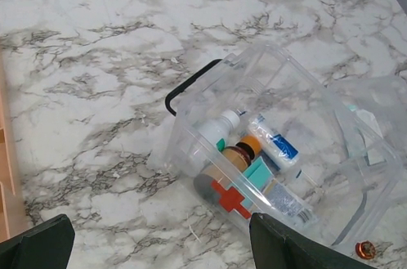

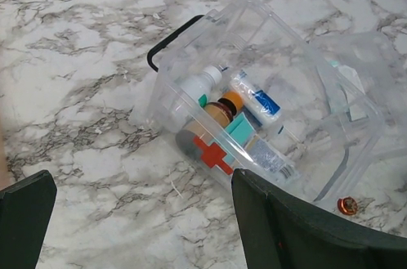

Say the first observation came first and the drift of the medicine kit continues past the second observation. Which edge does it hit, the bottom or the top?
the top

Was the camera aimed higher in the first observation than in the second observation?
yes

